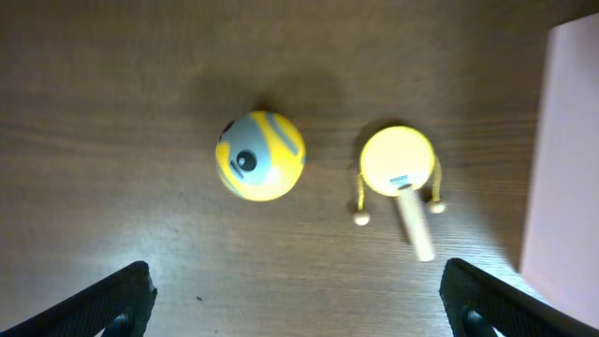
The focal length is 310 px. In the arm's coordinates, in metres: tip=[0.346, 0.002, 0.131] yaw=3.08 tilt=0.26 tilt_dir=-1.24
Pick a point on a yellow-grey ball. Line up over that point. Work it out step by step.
Yellow-grey ball: pixel (260, 155)
Going straight down, the gripper lands at: (318, 172)
Error right in the picture ≈ -0.031 m
Error up in the picture ≈ 0.022 m
Picture right, in the arm's axes = (cos(yaw), sin(yaw)) = (cos(3.08), sin(3.08)) = (-0.998, 0.062)
Picture up, in the arm's axes = (-sin(yaw), cos(yaw)) = (-0.062, -0.998)
Move = error right × picture right + error up × picture up = -0.031 × (-0.998, 0.062) + 0.022 × (-0.062, -0.998) = (0.030, -0.024) m
New position = tip + move = (0.346, 0.002) + (0.030, -0.024) = (0.376, -0.022) m
Length of the move = √(0.030² + (-0.024)²) = 0.038 m
Lined up before the move (within 0.02 m)? 0.038 ≥ 0.02, so no
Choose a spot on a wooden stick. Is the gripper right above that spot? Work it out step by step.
Wooden stick: pixel (416, 227)
Going straight down, the gripper lands at: (318, 172)
Error right in the picture ≈ 0.074 m
Error up in the picture ≈ -0.036 m
Picture right, in the arm's axes = (cos(yaw), sin(yaw)) = (cos(3.08), sin(3.08)) = (-0.998, 0.062)
Picture up, in the arm's axes = (-sin(yaw), cos(yaw)) = (-0.062, -0.998)
Move = error right × picture right + error up × picture up = 0.074 × (-0.998, 0.062) + (-0.036) × (-0.062, -0.998) = (-0.072, 0.041) m
New position = tip + move = (0.346, 0.002) + (-0.072, 0.041) = (0.274, 0.043) m
Length of the move = √((-0.072)² + 0.041²) = 0.083 m
Lined up (within 0.02 m)? 0.083 ≥ 0.02, so no
